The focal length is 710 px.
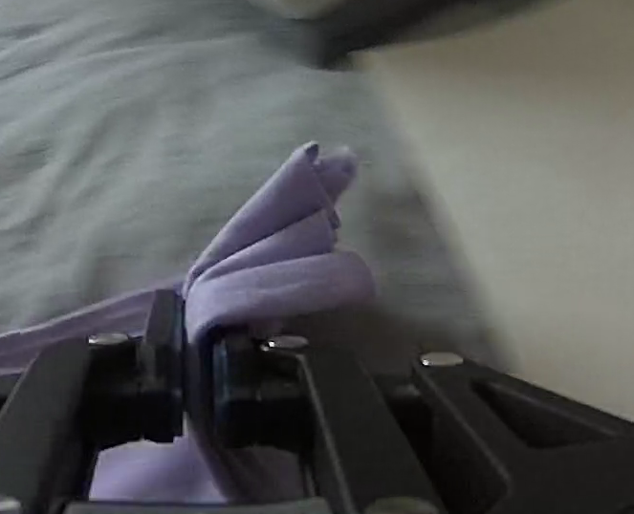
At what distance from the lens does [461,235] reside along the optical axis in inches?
8.17

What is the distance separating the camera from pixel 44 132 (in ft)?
1.039

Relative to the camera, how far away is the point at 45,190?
0.276 meters

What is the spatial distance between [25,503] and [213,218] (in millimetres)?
183

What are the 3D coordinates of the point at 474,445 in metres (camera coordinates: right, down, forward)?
(0.018, 0.021, 0.075)

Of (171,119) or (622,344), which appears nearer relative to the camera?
(622,344)

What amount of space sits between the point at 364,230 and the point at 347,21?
143mm

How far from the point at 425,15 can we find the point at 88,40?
0.201m

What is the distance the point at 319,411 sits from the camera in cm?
8.3

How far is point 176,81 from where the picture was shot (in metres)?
0.335

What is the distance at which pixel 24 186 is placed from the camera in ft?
0.921

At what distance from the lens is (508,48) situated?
0.927 feet

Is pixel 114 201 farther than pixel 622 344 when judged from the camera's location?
Yes

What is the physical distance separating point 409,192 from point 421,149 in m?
0.022

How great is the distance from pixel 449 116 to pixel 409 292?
87 millimetres

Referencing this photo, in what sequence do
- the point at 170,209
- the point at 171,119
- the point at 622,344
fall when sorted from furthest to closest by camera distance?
the point at 171,119 > the point at 170,209 > the point at 622,344

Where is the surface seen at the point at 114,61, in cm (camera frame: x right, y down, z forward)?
(-11.0, -10.6, 36.6)

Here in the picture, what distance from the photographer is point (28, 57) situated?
1.288 ft

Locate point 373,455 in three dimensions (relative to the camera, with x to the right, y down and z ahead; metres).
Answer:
(0.006, 0.021, 0.073)

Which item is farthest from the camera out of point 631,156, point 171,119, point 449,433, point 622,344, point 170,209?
point 171,119

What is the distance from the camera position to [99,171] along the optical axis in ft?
0.924

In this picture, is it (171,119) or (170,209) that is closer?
(170,209)

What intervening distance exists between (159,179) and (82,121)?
0.257 ft
